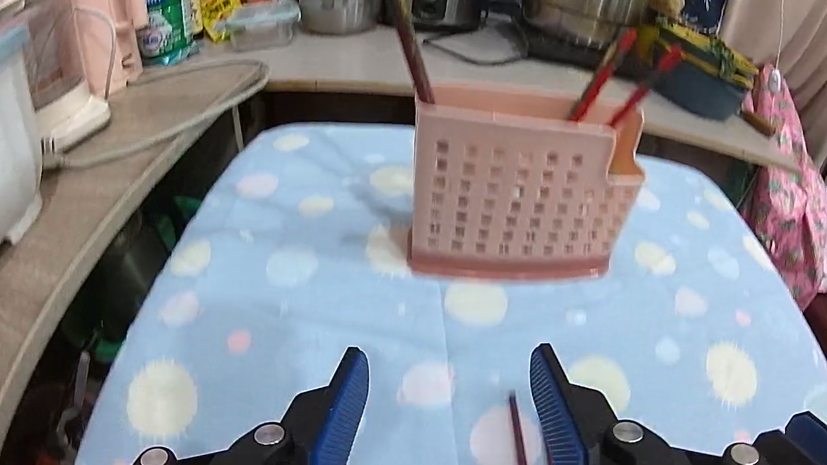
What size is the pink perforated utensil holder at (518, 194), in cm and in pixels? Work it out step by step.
True span ~ 15.5 cm
Edges: (523, 278), (533, 91)
Apparent span = sqrt((533 - 523)**2 + (278 - 91)**2) = 187 px
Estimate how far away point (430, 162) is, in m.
0.277
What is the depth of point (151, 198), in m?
0.482
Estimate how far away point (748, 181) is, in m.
0.780
